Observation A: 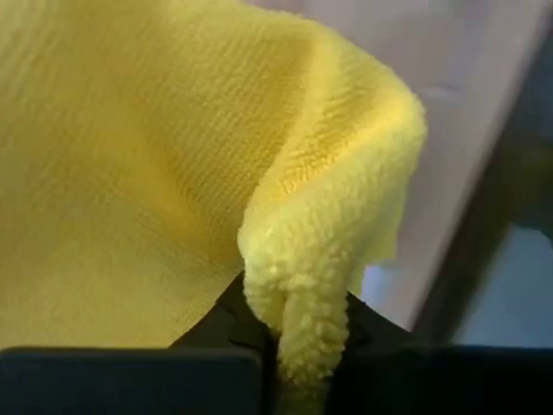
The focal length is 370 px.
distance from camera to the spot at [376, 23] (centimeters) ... 12
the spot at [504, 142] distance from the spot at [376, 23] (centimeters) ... 6
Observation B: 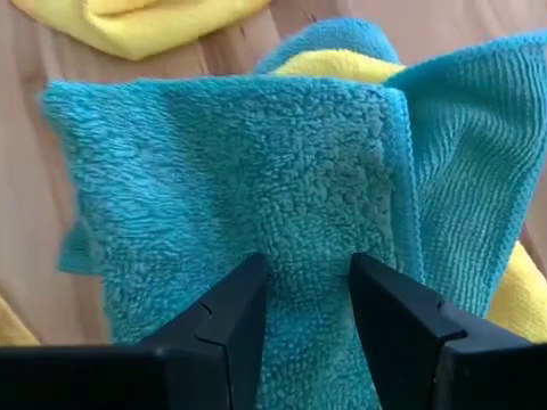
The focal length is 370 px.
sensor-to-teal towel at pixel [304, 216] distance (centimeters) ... 11
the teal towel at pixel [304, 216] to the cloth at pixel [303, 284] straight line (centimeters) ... 2
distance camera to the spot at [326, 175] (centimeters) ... 11
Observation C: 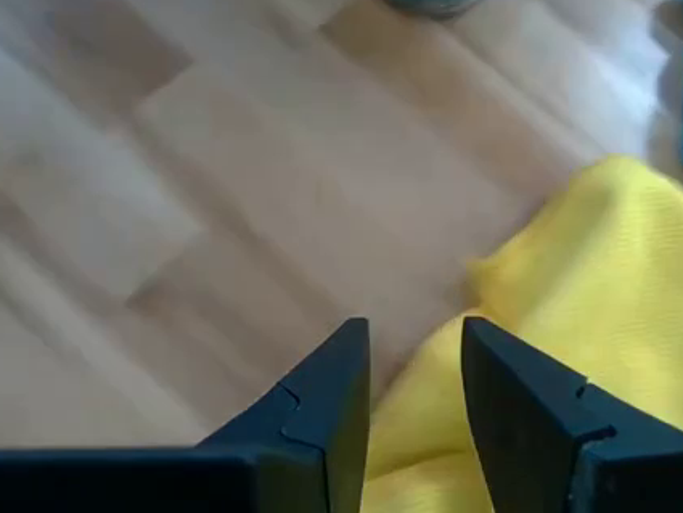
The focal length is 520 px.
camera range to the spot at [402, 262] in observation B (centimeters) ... 11
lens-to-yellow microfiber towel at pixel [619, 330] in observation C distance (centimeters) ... 16
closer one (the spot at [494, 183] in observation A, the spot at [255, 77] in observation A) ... spot at [255, 77] in observation A
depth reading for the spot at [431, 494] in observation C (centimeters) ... 15
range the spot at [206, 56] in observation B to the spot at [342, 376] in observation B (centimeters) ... 18
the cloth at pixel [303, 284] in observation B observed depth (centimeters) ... 11
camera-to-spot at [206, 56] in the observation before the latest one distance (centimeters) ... 21
